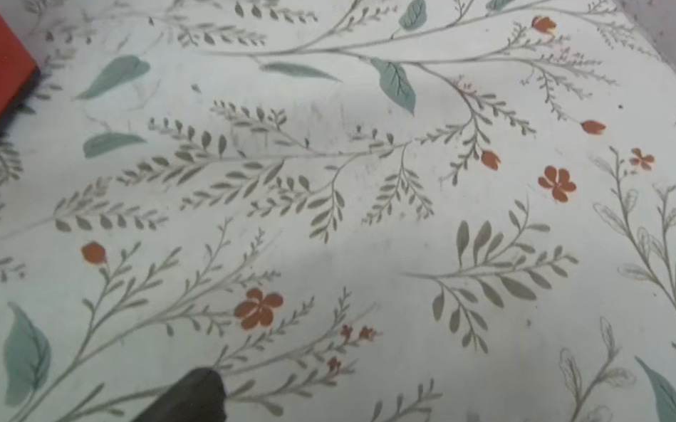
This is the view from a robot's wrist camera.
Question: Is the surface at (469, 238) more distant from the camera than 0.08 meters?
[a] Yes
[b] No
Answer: [a]

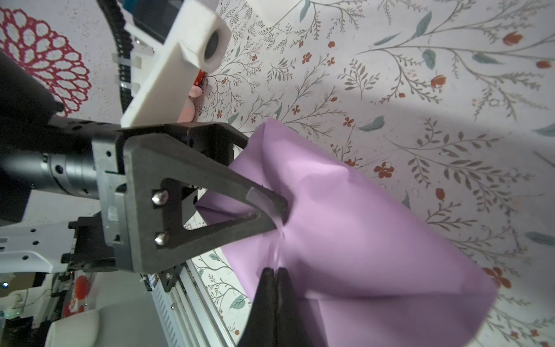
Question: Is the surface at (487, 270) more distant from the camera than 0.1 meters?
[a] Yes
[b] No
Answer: [a]

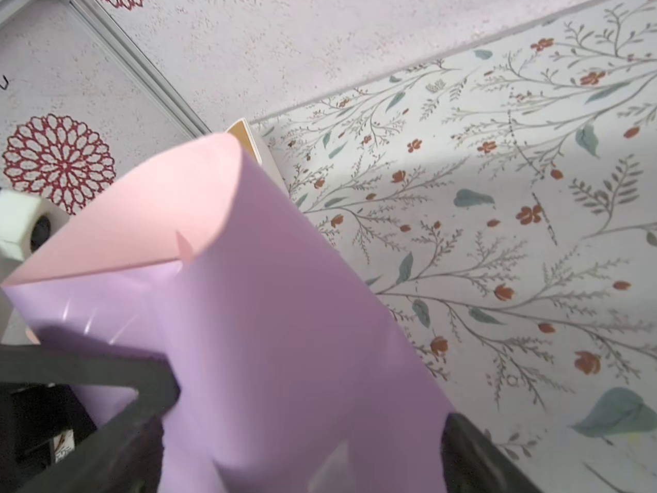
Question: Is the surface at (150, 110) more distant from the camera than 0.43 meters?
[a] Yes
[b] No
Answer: [a]

